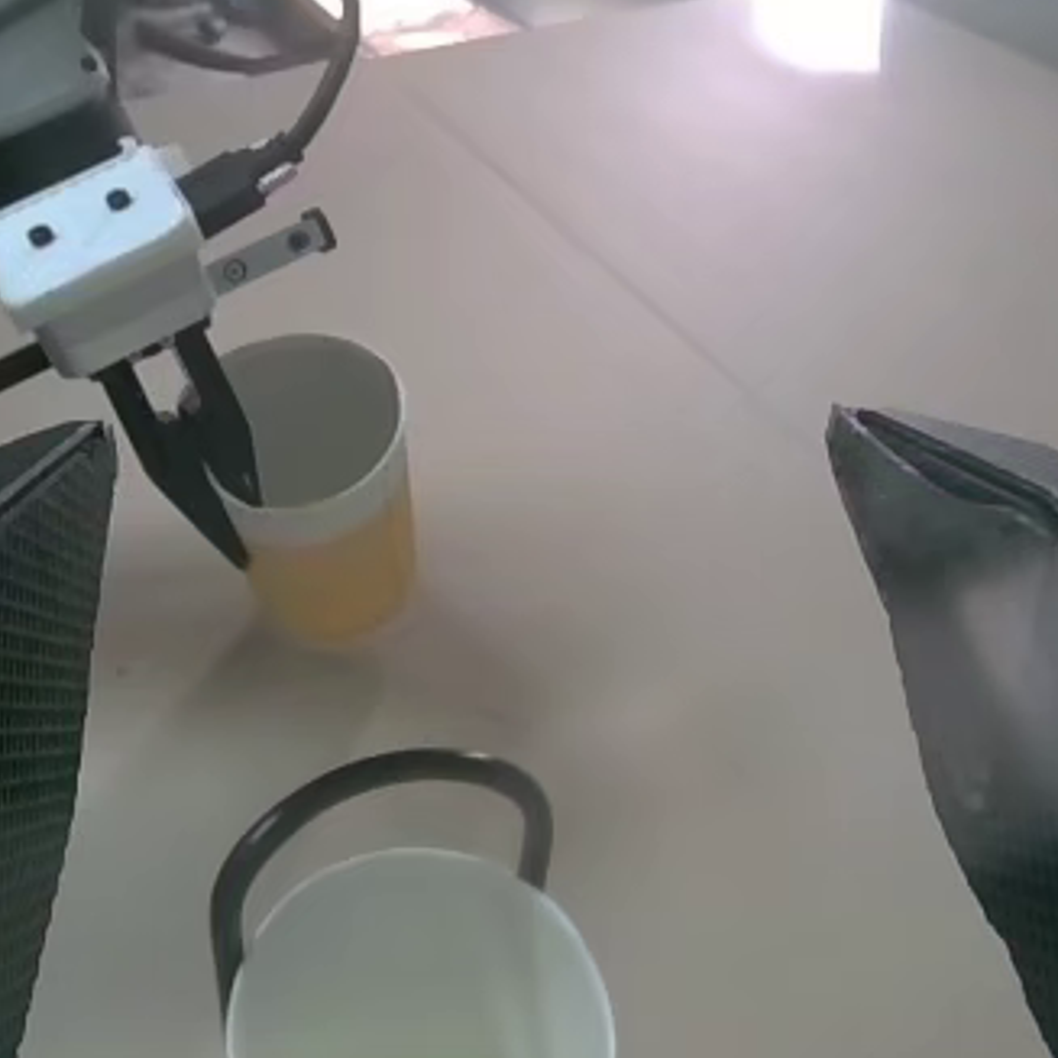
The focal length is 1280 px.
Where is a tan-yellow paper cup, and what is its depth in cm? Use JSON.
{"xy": [328, 529], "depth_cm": 38.9}
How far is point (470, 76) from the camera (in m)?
0.800
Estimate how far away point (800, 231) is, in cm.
65.1
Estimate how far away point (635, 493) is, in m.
0.488
